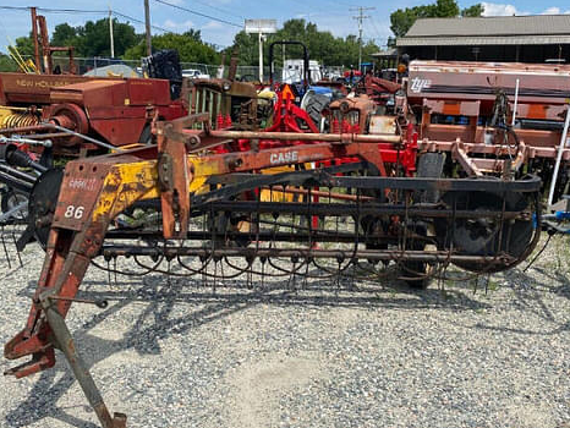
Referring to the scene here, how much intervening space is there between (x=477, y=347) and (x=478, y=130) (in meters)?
5.23

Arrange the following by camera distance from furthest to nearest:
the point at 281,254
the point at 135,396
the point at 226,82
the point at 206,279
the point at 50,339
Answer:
the point at 226,82 → the point at 206,279 → the point at 281,254 → the point at 135,396 → the point at 50,339

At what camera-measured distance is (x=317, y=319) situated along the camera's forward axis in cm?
432

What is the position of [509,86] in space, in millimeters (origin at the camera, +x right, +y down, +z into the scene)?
(3536, -2013, 8384)

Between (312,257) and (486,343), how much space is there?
144 centimetres

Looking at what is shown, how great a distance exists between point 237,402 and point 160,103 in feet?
24.9

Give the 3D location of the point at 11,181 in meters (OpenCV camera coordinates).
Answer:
(-2.54, -0.30, 5.16)

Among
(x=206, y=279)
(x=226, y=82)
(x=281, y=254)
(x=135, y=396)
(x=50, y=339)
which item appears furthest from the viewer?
(x=226, y=82)

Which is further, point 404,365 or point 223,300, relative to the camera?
point 223,300

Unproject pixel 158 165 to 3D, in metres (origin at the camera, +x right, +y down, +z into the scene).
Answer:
(-0.70, -0.27, 3.05)

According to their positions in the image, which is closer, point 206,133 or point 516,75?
point 206,133

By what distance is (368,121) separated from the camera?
24.5ft

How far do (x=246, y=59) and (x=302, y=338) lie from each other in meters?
61.2

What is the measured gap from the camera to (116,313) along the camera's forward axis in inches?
175

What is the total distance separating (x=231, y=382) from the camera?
11.4ft

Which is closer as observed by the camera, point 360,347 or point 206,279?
point 360,347

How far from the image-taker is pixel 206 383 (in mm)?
3457

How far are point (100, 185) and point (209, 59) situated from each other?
6457cm

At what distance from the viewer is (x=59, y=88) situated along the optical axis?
8.65 meters

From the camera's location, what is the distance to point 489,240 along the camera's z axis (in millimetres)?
4117

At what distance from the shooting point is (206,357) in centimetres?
377

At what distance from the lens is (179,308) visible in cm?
452

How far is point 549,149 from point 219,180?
524cm
